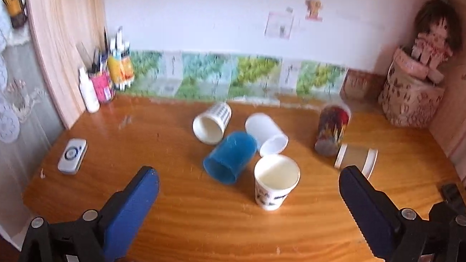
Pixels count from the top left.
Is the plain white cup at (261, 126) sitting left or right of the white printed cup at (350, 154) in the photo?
left

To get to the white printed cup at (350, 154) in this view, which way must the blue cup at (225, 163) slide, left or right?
right

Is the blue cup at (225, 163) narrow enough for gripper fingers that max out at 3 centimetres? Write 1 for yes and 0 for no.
0

